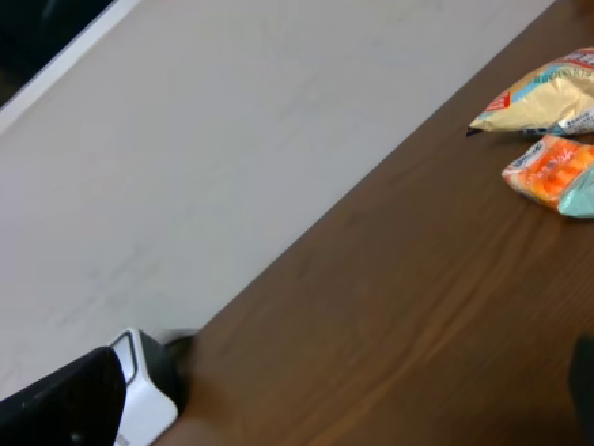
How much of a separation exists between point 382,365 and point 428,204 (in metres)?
0.20

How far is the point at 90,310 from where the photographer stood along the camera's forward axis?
0.63m

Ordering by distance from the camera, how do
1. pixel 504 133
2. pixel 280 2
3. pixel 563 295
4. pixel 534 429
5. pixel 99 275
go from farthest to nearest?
pixel 99 275 → pixel 280 2 → pixel 504 133 → pixel 563 295 → pixel 534 429

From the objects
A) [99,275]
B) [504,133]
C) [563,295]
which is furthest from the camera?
[99,275]

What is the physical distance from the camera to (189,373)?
591 mm

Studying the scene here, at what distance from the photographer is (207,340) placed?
628 millimetres

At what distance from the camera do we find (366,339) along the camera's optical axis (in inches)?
15.16

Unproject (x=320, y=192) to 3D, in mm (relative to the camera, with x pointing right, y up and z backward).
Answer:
(35, 44, -636)

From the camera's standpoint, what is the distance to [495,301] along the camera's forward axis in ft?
1.02

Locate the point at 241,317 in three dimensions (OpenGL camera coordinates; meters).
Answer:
(-0.073, -0.126, -0.599)

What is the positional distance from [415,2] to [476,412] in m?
0.53

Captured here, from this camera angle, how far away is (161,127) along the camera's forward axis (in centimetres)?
57.3

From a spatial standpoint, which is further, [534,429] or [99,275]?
[99,275]

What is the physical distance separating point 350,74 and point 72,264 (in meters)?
0.45

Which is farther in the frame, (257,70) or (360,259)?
(257,70)

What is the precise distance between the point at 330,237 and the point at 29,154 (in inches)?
14.99

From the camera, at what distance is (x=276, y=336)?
498mm

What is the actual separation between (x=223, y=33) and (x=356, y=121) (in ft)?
0.68

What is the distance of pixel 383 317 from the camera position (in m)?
0.39

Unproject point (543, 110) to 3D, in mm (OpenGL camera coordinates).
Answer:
(216, 98, -367)

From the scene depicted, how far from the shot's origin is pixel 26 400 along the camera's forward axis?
0.248 ft

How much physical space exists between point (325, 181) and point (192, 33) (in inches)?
10.03

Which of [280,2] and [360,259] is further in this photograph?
[280,2]
